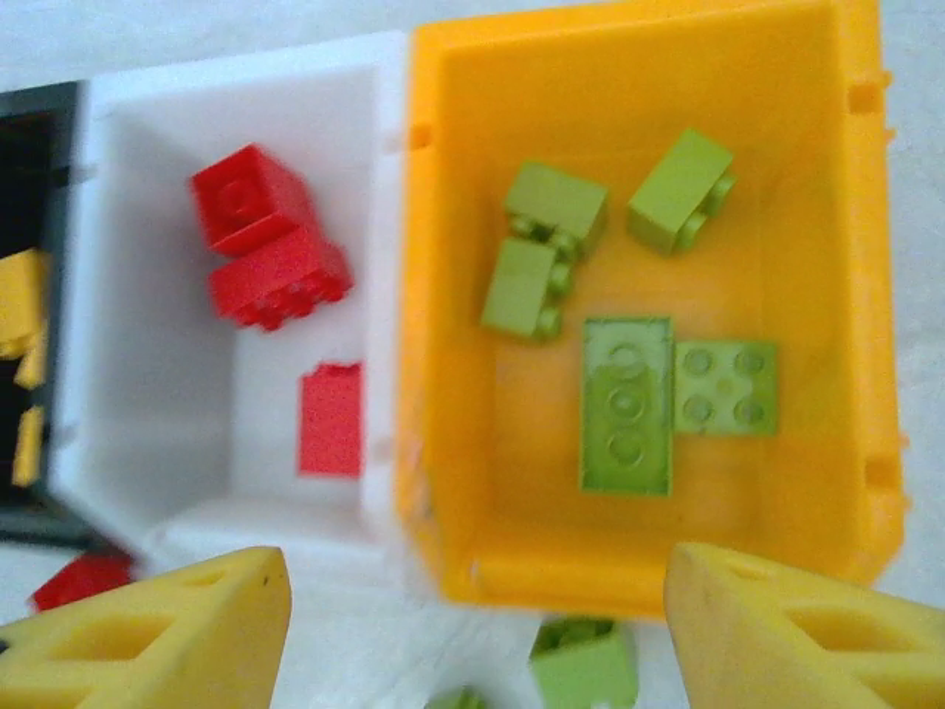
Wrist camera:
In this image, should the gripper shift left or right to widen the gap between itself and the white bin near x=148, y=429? right
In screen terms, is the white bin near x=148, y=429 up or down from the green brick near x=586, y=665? up
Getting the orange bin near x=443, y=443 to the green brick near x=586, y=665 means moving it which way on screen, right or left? right
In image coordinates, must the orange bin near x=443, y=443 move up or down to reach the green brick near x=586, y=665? down
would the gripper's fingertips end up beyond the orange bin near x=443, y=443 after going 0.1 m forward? yes
